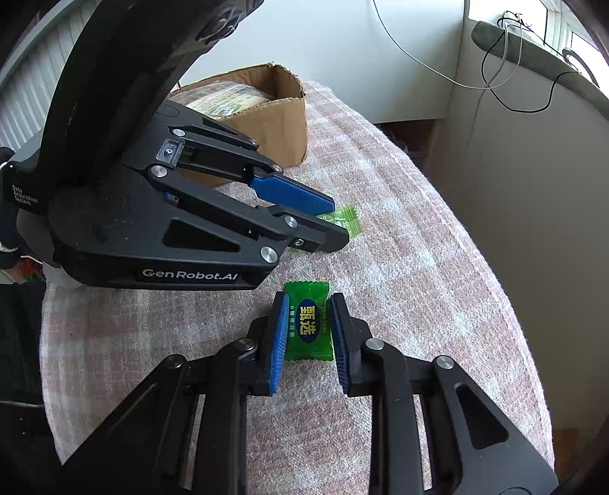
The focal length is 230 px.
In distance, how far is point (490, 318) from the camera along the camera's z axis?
109 mm

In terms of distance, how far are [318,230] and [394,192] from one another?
0.09 metres

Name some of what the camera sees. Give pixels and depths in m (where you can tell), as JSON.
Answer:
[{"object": "light green candy", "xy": [345, 221]}, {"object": "dark green wrapped candy", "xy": [307, 320], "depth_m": 0.115}]

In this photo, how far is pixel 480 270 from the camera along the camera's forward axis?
12.9cm

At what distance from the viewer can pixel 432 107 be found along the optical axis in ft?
1.54

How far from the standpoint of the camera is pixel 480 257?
0.14 meters

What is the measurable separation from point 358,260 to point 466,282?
76mm

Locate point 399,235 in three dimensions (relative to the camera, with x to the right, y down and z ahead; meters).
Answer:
(0.063, -0.003, 0.150)

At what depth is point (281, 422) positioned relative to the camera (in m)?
0.09

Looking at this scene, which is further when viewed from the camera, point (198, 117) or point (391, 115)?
point (391, 115)

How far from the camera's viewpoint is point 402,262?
138 millimetres

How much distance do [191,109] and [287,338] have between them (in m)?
0.14

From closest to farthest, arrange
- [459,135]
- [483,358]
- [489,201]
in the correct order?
[483,358]
[489,201]
[459,135]

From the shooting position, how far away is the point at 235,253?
0.08 meters

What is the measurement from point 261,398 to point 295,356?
0.100 ft

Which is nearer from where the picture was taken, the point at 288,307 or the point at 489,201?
the point at 288,307

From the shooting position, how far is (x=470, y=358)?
0.323 ft

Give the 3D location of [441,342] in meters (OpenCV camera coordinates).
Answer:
(0.076, 0.057, 0.107)
